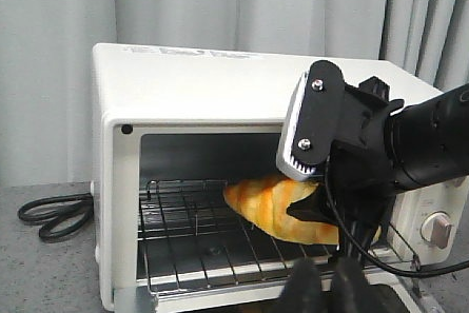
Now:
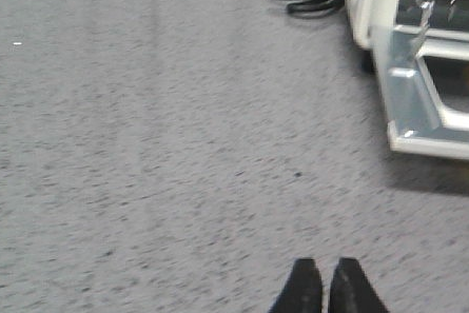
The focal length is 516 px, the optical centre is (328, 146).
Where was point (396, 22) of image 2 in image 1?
[138, 279]
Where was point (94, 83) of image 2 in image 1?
out of view
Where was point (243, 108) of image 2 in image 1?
out of view
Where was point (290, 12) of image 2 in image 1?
[42, 237]
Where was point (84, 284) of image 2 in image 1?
out of view
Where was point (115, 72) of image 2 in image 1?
out of view
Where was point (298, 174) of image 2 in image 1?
out of view
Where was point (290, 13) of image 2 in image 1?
[42, 237]
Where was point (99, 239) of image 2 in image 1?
out of view
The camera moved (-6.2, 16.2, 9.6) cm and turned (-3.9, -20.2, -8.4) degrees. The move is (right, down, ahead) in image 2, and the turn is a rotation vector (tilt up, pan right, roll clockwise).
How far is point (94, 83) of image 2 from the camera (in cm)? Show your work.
Match in image 1: out of view, so can't triangulate
Estimated depth ≈ 34.0 cm
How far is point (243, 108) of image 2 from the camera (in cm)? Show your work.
Match in image 1: out of view, so can't triangulate
Estimated depth ≈ 33.8 cm
